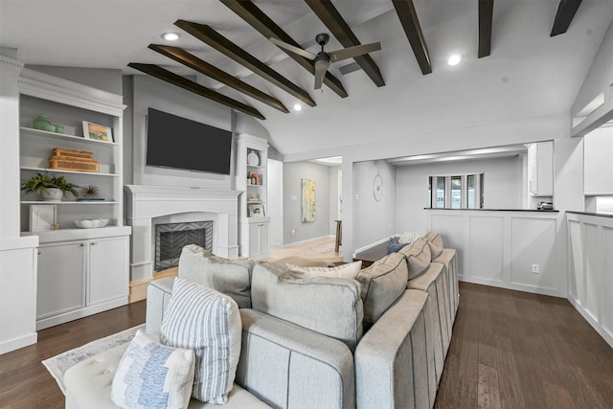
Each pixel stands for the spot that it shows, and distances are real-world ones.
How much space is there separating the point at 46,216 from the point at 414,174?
7606mm

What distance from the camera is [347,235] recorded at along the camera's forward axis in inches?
212

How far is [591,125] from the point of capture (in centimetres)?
284

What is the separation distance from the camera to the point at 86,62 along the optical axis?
278 cm

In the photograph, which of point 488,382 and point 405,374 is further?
point 488,382

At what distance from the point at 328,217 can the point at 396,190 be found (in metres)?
2.22

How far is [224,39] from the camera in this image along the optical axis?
9.09ft

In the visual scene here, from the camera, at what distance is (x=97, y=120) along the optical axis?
3.18m

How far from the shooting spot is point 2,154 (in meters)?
2.13

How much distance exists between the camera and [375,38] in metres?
3.21

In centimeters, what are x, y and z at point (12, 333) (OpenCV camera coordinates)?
(-238, 105, 219)

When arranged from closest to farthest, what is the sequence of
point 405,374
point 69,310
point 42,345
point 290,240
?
point 405,374
point 42,345
point 69,310
point 290,240

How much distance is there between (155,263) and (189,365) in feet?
11.1

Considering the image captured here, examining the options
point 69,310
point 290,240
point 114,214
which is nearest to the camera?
point 69,310

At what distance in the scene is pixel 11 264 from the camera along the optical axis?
217cm

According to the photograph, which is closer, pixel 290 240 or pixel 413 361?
pixel 413 361

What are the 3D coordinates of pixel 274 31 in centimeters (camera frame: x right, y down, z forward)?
(-30, -162, 252)

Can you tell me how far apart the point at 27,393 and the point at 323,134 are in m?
4.82

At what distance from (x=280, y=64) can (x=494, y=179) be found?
5.93 m

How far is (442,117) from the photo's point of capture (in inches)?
159

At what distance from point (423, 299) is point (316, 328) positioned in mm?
688

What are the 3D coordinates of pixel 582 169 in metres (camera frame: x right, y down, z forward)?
(3.39, -0.43, 3.31)

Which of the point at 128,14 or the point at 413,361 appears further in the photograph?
the point at 128,14
